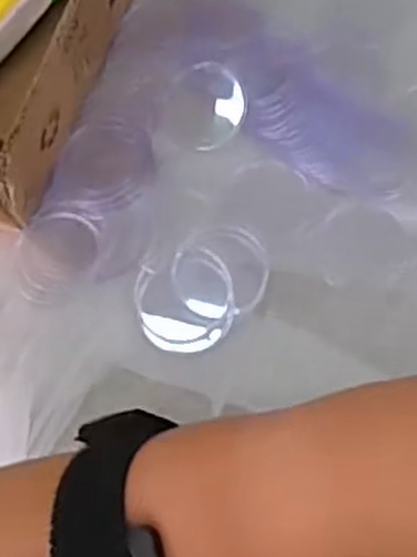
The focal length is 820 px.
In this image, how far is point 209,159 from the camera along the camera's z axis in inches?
15.64

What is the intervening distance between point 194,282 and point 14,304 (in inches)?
3.31

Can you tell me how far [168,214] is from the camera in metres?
0.395

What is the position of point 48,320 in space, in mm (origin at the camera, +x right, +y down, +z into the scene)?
(-73, 18, 394)

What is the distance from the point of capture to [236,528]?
191mm

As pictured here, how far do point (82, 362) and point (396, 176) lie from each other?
0.166m

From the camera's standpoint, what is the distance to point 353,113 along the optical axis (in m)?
0.390

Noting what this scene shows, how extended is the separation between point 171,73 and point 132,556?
268mm

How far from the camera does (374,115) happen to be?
0.389 meters

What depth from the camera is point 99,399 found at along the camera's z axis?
1.240 feet

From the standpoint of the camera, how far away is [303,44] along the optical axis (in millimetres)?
401

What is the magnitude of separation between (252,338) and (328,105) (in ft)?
0.386

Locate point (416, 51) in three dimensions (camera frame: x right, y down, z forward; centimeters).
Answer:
(10.4, -11.3, 39.6)

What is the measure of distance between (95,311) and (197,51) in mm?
138

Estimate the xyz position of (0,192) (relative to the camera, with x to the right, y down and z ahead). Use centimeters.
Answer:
(-8.6, -3.7, 35.3)

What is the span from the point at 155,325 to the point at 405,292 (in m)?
0.114

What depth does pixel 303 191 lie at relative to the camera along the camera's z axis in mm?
387

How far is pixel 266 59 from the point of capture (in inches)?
15.84
